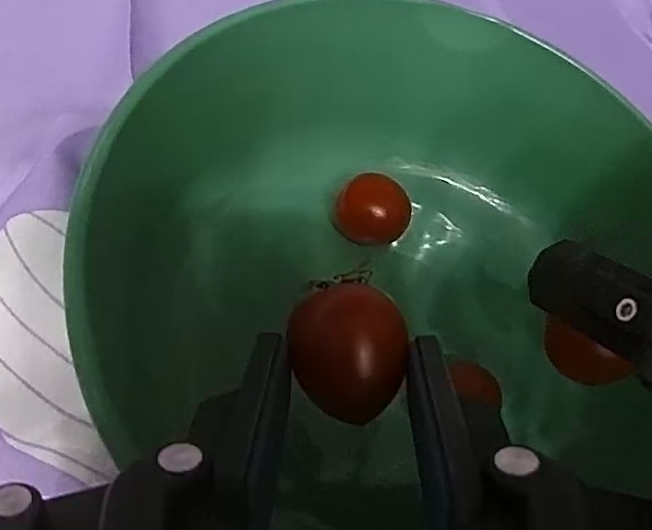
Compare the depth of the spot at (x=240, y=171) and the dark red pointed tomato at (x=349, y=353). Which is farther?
The spot at (x=240, y=171) is the more distant one.
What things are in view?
Tomatoes, a bowl, a black gripper, patterned cloth
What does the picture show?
A black gripper holds a red tomato over a green bowl with more tomatoes in it, set on a purple cloth.
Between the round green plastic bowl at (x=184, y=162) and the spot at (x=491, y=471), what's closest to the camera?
I'd say the spot at (x=491, y=471).
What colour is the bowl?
The bowl is green.
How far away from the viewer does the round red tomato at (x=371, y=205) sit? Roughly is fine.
It's 207 mm away.
